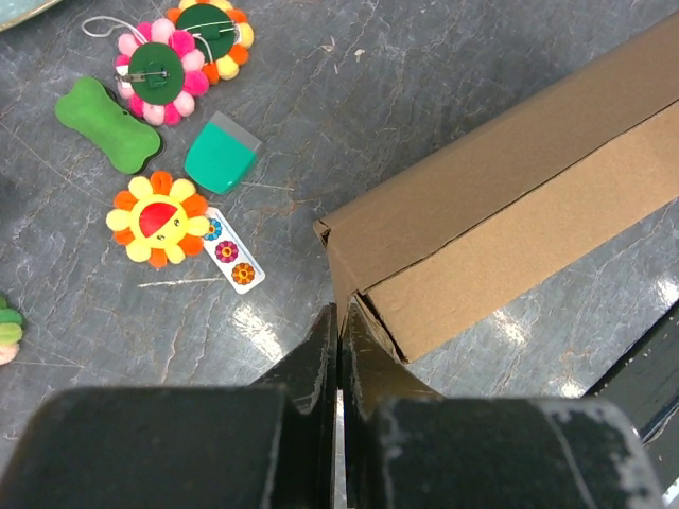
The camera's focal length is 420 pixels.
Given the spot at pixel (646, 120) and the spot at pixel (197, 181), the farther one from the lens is the spot at pixel (197, 181).
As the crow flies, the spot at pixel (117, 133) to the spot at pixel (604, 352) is 439 millimetres.
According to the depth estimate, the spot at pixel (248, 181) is 328 millimetres from the camera.
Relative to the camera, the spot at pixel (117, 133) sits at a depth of 298 millimetres.
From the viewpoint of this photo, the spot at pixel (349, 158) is 336 millimetres away.
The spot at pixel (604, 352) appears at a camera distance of 369 millimetres.
